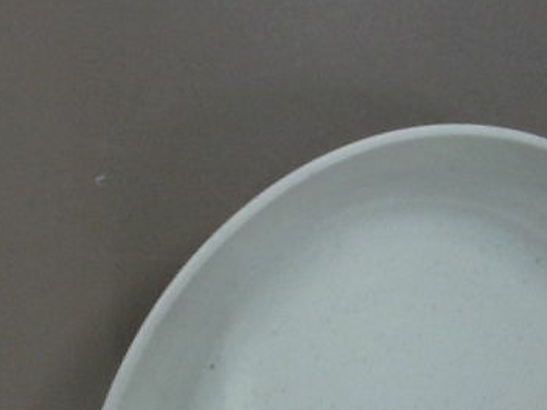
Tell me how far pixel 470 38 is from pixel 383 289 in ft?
0.266

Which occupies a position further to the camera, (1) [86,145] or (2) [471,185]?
(2) [471,185]

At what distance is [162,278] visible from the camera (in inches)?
7.27

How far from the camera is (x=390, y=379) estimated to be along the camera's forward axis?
0.206m

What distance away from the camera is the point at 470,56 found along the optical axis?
0.219 metres

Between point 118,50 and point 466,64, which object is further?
point 466,64

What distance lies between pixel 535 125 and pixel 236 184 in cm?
10.1

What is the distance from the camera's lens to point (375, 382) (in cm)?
20.4

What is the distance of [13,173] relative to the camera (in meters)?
0.173

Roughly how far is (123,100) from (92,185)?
0.023m

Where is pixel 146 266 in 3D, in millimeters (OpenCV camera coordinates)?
(-32, 16, 183)

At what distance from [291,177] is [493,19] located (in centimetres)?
8.6

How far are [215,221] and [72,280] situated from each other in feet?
0.127

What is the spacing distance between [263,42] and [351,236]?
58mm

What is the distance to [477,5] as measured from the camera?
8.66 inches

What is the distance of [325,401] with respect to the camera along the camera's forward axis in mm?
198

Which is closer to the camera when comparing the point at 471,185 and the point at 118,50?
the point at 118,50

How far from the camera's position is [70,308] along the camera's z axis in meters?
0.178

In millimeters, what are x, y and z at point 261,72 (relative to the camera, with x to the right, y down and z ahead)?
(-3, -36, 195)

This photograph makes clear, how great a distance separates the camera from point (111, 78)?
0.181m

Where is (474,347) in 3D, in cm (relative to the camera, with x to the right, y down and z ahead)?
(6.0, 4.3, 21.7)
